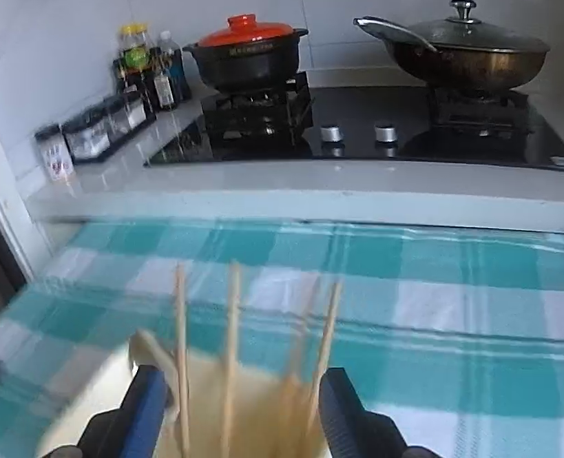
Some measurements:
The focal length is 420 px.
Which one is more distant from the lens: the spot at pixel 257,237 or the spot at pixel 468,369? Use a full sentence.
In terms of distance to the camera, between the spot at pixel 257,237 and the spot at pixel 468,369 the larger belongs to the spot at pixel 257,237.

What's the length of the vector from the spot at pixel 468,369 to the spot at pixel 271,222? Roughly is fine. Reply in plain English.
Straight-line distance, the spot at pixel 468,369 to the spot at pixel 271,222: 34 centimeters.

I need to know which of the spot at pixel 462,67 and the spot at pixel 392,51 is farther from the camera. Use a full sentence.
Of the spot at pixel 462,67 and the spot at pixel 392,51, the more distant from the viewpoint is the spot at pixel 392,51.

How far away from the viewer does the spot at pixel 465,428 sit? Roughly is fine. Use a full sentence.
In this image, the depth of the spot at pixel 465,428 is roughly 31 centimeters.

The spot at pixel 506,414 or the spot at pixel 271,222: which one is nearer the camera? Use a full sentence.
Of the spot at pixel 506,414 and the spot at pixel 271,222, the shallower in depth is the spot at pixel 506,414.

